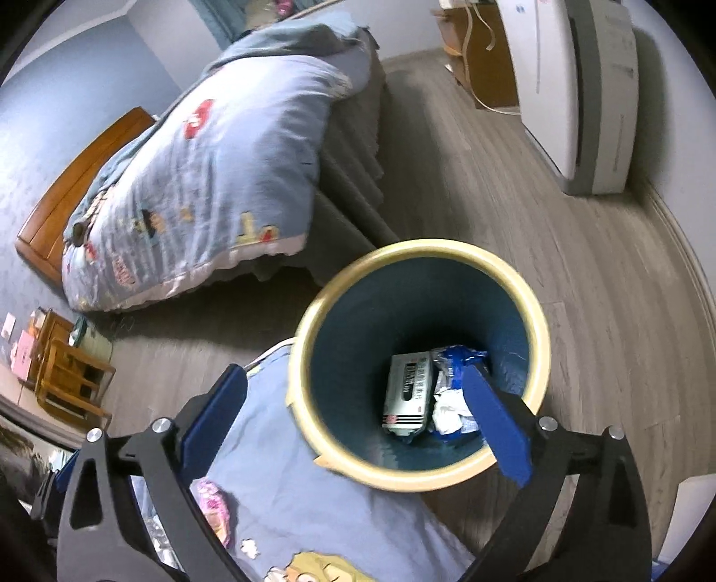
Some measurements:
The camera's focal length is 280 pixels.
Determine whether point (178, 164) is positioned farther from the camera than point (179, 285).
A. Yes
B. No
B.
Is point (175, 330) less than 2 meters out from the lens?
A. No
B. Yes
B.
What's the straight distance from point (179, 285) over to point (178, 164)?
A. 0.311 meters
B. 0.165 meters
A.
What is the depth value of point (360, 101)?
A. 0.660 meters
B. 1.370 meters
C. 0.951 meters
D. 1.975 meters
A.
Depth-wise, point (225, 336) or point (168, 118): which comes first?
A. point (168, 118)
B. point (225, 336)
A.
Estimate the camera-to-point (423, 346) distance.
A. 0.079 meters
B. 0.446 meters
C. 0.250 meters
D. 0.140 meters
B.
